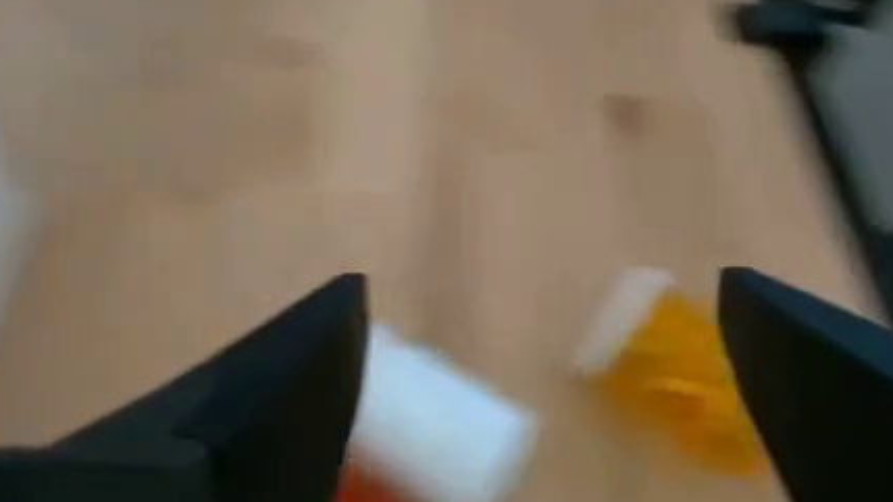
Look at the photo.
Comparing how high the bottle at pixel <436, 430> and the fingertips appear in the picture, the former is lower.
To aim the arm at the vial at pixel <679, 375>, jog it 6.0 centimetres to the right and 9.0 centimetres down.
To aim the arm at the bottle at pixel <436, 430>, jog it 2.3 centimetres to the left and 9.8 centimetres down.
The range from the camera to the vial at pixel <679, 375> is 23.2 centimetres.
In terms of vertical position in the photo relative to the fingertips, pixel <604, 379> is further down.
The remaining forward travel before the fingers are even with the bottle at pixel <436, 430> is 8.1 centimetres.
